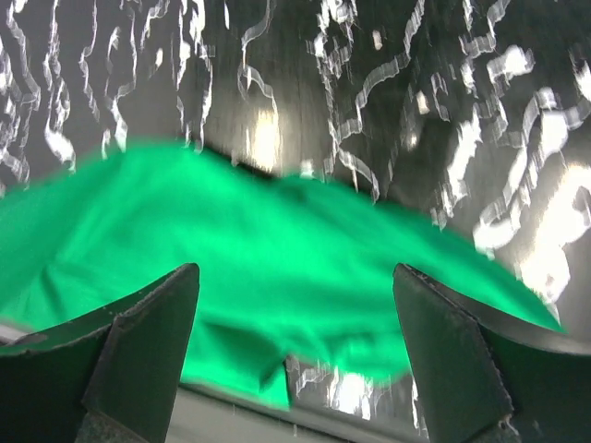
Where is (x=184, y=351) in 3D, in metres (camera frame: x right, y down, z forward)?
(-0.042, 0.046, 0.132)

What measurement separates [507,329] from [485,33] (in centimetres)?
19.8

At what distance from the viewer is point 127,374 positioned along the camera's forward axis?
0.09 meters

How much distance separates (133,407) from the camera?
0.09m

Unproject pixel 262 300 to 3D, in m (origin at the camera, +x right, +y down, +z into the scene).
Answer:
(-0.028, 0.058, 0.279)

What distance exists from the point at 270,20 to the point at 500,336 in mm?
233

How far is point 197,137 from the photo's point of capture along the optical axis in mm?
271

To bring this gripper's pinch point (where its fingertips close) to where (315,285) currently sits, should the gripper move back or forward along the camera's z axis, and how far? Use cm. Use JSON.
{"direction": "forward", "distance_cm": 12.0}

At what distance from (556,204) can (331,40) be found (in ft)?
0.58

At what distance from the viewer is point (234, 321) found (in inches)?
11.23

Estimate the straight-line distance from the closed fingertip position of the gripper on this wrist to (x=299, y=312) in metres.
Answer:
0.13

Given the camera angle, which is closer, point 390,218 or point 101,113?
point 390,218

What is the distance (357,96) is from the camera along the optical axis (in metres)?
0.24

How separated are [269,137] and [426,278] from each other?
0.17 meters

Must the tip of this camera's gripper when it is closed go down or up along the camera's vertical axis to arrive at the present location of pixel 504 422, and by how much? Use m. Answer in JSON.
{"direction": "down", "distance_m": 0.020}

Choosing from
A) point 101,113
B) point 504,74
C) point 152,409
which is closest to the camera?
point 152,409

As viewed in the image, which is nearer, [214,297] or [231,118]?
[231,118]

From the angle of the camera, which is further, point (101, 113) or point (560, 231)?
point (101, 113)

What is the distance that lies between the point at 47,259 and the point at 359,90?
0.29 metres

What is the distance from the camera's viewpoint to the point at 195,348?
0.985 ft

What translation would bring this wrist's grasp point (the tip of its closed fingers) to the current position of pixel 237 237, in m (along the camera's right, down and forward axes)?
(-0.044, -0.010, 0.120)

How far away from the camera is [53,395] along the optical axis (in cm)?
6.2

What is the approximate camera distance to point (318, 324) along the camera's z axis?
10.66 inches

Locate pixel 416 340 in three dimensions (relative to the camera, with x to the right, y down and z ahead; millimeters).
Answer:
(40, 39, 123)

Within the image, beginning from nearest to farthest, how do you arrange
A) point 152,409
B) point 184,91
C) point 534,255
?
point 152,409, point 534,255, point 184,91

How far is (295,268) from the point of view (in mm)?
269

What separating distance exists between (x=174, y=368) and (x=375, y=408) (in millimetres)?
241
